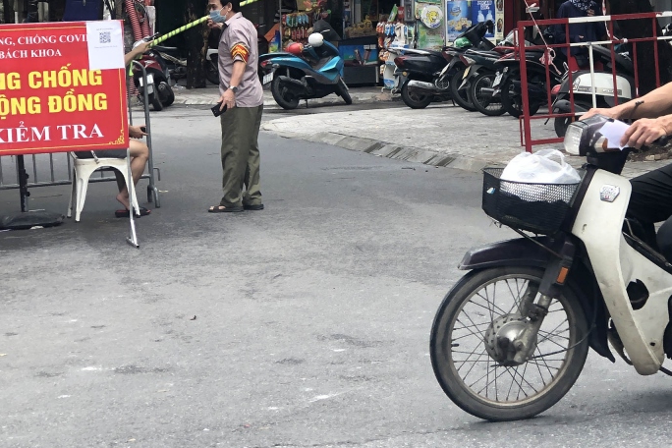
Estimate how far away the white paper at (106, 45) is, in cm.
970.3
